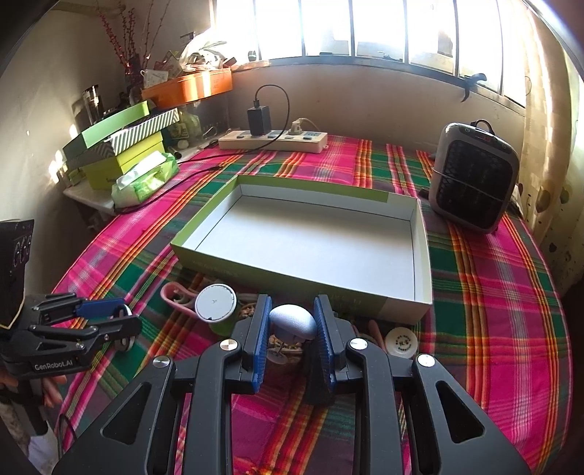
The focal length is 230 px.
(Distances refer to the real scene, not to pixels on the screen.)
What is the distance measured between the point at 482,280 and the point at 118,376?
385 mm

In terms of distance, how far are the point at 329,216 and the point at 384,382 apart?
0.227 metres

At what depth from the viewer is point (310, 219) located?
0.876 ft

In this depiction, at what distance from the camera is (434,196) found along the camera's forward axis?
9.90 inches

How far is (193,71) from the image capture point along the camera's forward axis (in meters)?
0.401

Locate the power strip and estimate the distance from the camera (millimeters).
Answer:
(297, 144), 427 millimeters

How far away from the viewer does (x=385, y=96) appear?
0.443 metres

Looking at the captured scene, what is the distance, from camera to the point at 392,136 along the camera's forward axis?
0.503 m

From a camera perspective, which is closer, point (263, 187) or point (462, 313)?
point (462, 313)

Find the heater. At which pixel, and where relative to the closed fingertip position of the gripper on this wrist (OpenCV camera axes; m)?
[475, 183], offset (0.223, -0.112, 0.067)

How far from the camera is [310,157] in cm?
41.1

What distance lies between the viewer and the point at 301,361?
0.141 metres

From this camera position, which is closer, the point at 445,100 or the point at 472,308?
the point at 472,308

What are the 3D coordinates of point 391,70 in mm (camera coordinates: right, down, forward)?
(252, -434, 389)

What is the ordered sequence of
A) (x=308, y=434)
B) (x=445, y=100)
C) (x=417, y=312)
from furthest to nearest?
(x=445, y=100) → (x=417, y=312) → (x=308, y=434)

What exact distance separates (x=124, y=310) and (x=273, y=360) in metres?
0.158

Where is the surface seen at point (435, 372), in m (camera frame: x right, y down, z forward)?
(0.050, 0.044, 0.056)

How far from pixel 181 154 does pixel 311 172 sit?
1.184 ft

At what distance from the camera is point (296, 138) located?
0.431 metres
